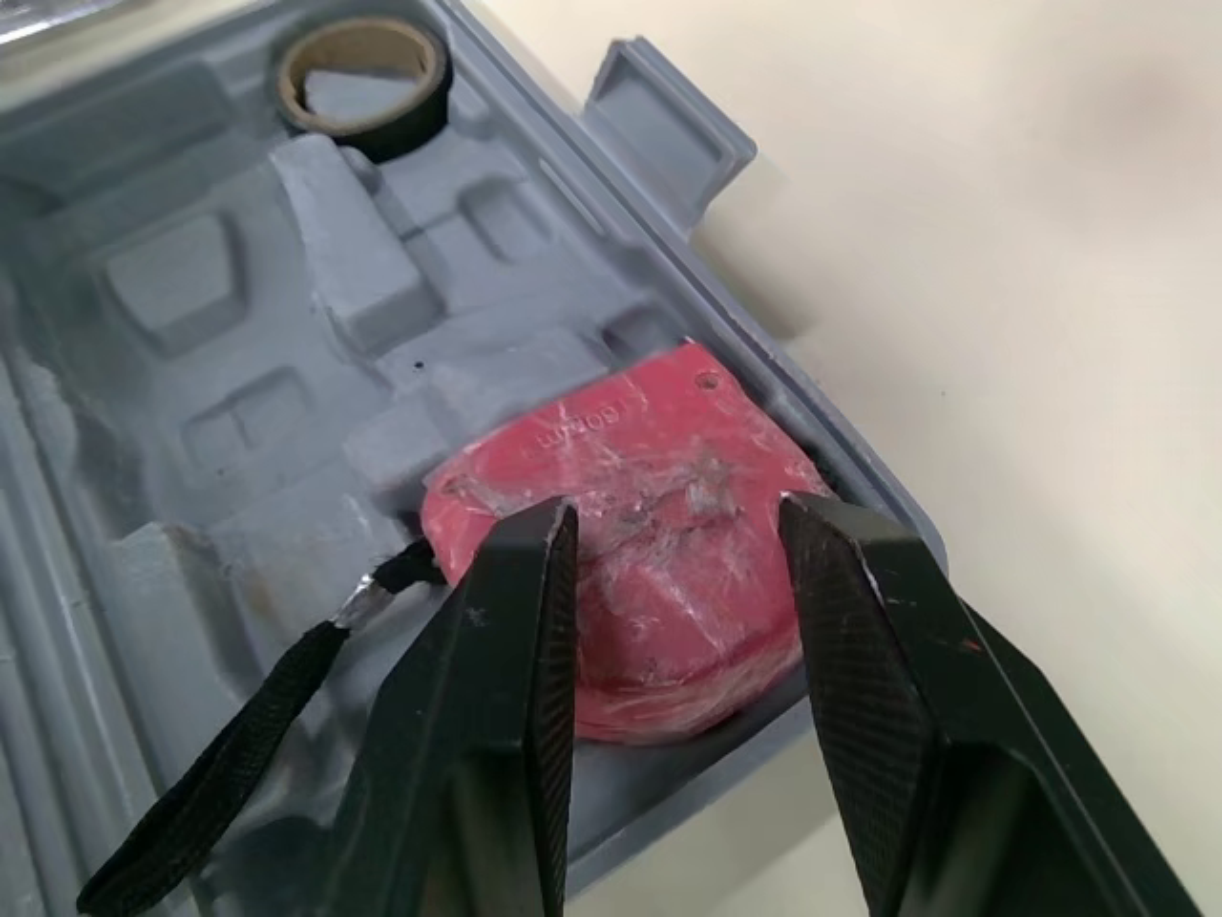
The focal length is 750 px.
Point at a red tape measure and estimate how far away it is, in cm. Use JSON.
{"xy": [669, 562], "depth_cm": 10.5}
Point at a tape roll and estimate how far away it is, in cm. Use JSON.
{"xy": [359, 79], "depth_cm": 17.9}
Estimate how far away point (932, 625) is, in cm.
6.6
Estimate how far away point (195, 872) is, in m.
0.10
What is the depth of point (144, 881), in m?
0.10
